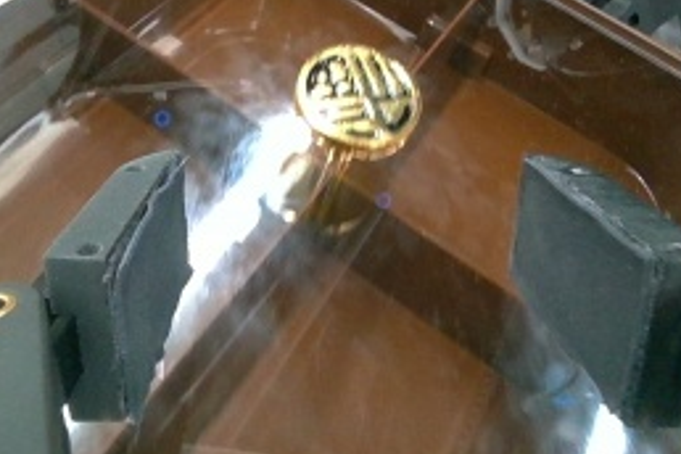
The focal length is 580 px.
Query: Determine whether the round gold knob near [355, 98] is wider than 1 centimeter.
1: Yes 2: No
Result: 1
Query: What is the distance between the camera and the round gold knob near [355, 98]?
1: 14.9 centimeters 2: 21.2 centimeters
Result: 1
